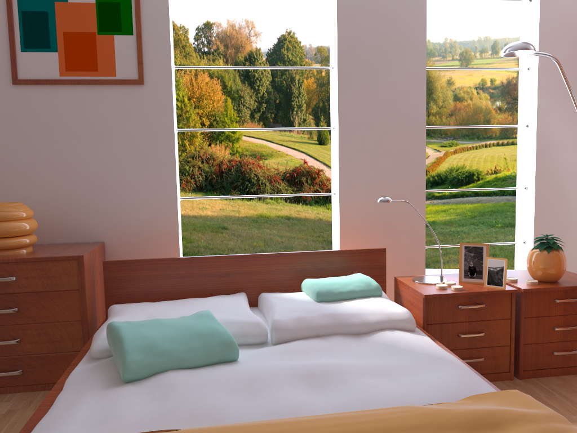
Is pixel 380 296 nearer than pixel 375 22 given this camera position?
Yes

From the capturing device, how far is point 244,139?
15.7 feet

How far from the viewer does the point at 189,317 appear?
75.2 inches

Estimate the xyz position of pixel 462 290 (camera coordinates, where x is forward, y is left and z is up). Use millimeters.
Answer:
(2236, -778, -332)

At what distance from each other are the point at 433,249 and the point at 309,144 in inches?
63.0

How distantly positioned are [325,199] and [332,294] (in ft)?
9.01

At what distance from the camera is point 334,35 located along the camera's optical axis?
2788mm

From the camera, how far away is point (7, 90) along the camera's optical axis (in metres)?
2.52

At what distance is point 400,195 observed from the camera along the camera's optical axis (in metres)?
2.86

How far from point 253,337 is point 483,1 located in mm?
4102

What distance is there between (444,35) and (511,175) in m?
1.46

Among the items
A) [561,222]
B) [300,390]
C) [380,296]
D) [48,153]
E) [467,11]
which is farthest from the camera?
[467,11]

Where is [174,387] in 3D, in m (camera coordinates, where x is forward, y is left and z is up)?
(1.56, 0.36, -0.53)

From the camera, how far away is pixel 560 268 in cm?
231

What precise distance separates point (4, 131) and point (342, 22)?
1.86m

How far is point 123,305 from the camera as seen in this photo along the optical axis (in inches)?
89.0

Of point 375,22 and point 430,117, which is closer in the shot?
point 375,22

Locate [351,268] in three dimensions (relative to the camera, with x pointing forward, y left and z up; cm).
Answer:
(260, -33, -27)

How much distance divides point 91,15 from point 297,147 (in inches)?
101

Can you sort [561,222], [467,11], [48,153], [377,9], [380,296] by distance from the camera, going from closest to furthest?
1. [380,296]
2. [48,153]
3. [377,9]
4. [561,222]
5. [467,11]

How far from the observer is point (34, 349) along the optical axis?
2.27 meters

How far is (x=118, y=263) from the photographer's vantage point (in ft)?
7.99

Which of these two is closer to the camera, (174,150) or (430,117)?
(174,150)
